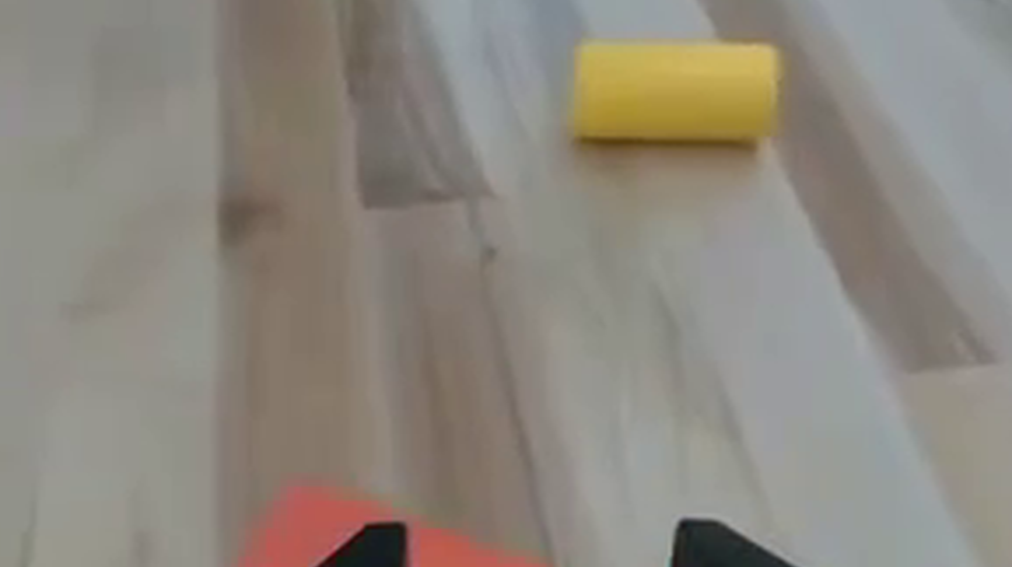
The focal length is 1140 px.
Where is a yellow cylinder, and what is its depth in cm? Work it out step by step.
Location: (667, 92)
Edge pixels: (572, 92), (775, 92)
Size in pixels = 775 − 572 = 203 px
Physical size ≈ 6.1 cm
Distance from the camera = focal length × physical size ÷ size in pixels = 1140 × 6.1 ÷ 203 = 34.3 cm
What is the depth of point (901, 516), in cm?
27.0
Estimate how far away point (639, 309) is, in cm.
31.6
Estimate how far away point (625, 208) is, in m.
0.343
